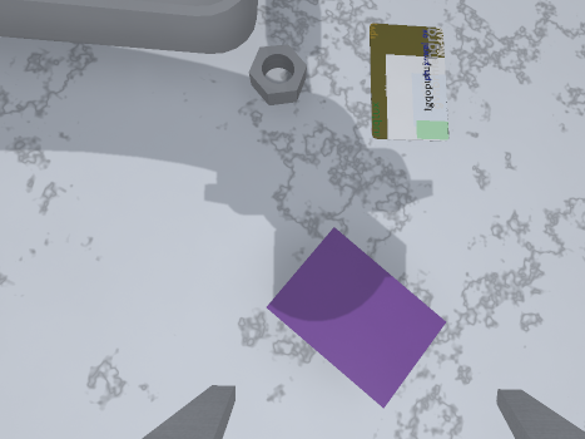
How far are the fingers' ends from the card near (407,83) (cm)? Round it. About 22 cm from the card near (407,83).
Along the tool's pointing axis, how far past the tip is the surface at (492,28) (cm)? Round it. I'd say 22 cm.
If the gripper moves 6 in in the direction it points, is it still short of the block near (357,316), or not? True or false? false
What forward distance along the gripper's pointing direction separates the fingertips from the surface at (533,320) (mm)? Something like 139 mm.
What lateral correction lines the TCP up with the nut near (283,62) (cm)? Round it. Probably 4 cm to the left.
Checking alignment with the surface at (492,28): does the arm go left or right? The surface at (492,28)? right.
